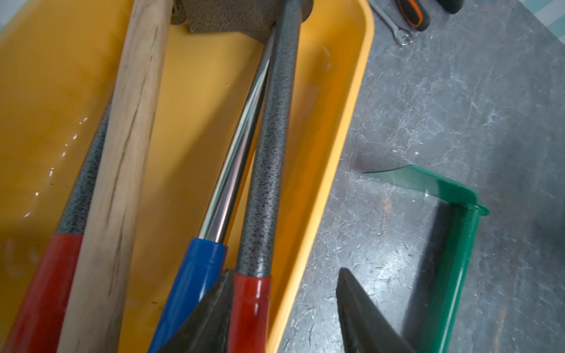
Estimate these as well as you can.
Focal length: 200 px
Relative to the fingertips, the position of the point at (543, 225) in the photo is higher.
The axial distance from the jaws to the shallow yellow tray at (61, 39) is 12 centimeters.
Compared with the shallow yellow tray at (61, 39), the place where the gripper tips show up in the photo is lower.
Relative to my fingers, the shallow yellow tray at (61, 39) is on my left.
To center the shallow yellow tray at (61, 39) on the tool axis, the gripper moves 18 centimeters left and 11 centimeters up.
